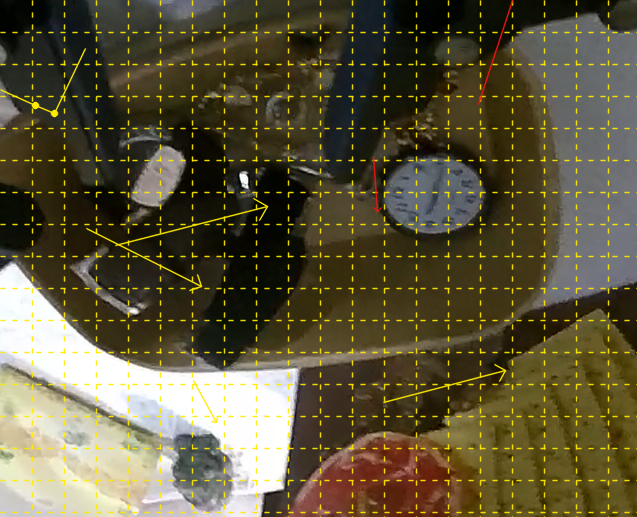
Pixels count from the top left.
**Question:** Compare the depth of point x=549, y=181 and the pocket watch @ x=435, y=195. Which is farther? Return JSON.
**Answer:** {"answer": "pocket watch @ x=435, y=195"}

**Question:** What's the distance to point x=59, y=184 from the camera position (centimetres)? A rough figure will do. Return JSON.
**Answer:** {"answer_cm": 20}

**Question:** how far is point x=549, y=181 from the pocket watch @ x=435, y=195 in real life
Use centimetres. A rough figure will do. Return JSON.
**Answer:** {"answer_cm": 6}

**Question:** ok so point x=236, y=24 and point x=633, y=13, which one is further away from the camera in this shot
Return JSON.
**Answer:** {"answer": "point x=236, y=24"}

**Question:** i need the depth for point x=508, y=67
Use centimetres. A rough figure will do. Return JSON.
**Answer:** {"answer_cm": 13}

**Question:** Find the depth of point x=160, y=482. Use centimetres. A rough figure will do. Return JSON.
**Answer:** {"answer_cm": 41}

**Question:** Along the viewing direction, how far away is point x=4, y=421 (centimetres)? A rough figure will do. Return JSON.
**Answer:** {"answer_cm": 31}

